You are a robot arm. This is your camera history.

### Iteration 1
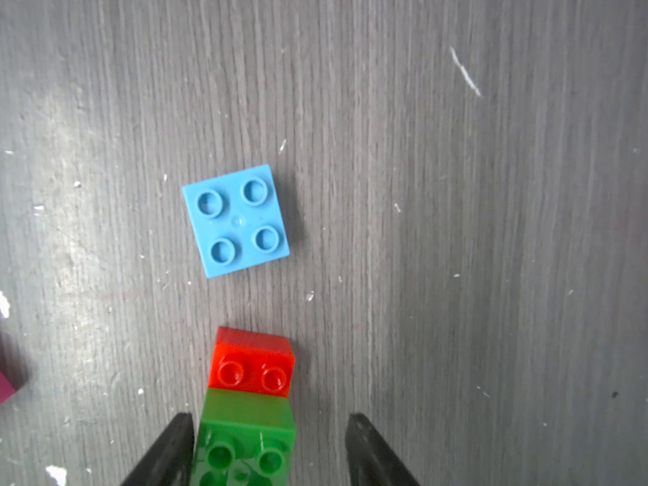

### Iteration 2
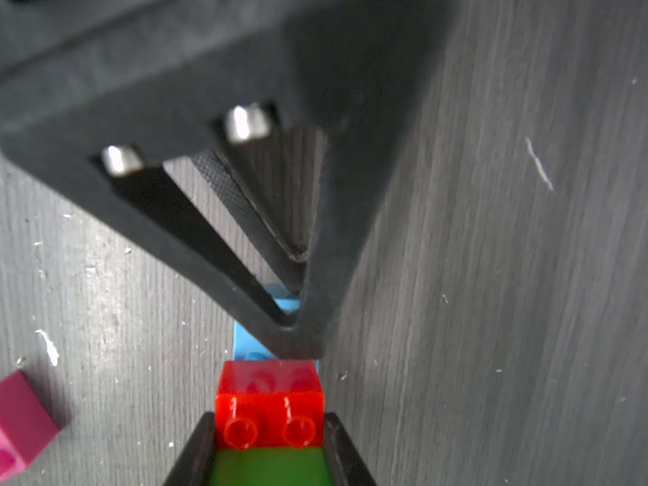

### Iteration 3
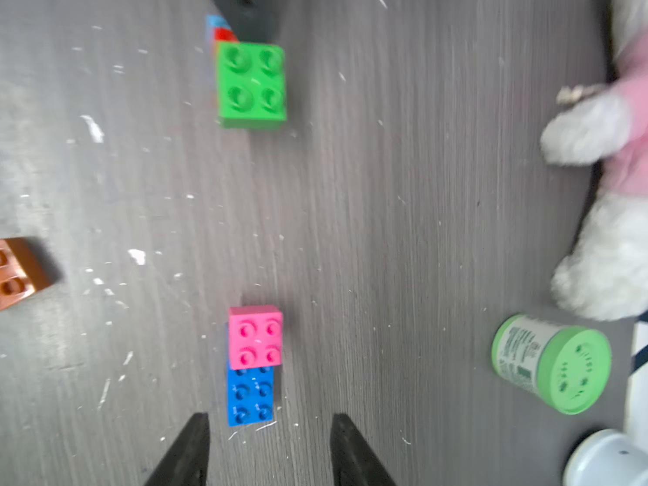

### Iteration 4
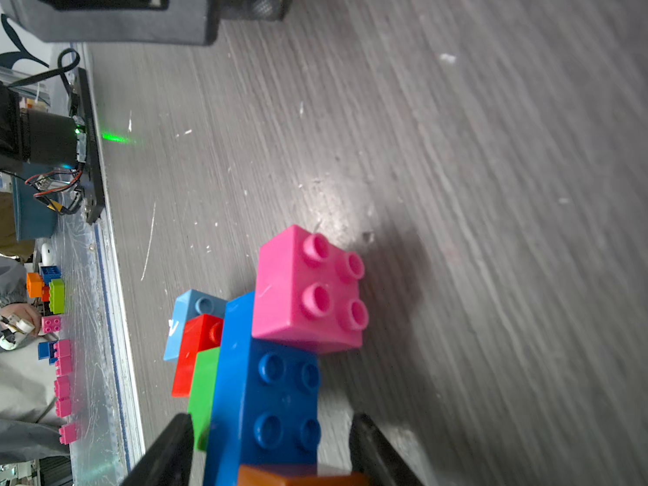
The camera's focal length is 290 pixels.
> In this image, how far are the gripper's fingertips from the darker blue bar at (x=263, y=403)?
1.6 centimeters
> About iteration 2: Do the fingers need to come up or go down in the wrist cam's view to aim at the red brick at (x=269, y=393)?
up
